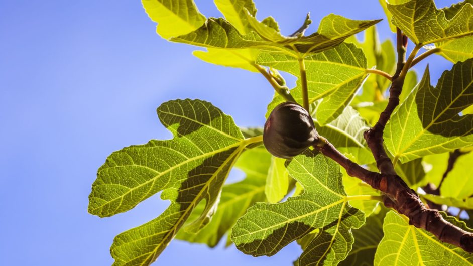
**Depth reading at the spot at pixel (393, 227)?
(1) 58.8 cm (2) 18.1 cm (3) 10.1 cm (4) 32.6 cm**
1

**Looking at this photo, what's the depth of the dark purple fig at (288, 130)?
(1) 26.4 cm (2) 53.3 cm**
2

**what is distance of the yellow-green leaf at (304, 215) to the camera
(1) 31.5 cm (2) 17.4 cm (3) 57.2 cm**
3

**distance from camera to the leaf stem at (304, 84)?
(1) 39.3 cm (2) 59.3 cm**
2

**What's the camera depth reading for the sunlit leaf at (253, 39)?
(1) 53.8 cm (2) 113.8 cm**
1

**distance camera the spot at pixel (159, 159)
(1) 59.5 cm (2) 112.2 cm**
1

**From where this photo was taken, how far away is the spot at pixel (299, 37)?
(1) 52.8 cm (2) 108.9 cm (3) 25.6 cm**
1

